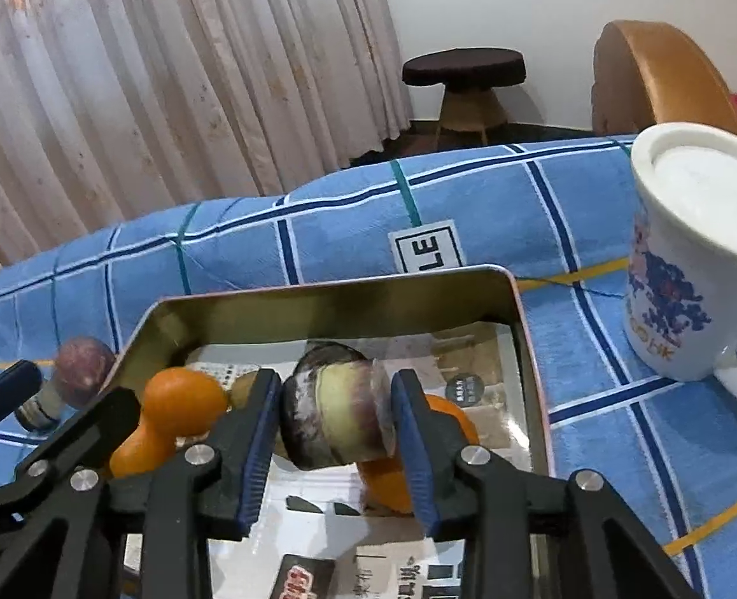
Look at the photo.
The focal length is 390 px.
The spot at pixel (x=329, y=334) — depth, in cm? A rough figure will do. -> Approx. 22 cm.
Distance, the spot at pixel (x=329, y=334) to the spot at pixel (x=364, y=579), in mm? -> Approx. 132 mm.
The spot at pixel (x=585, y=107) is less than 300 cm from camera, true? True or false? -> True.
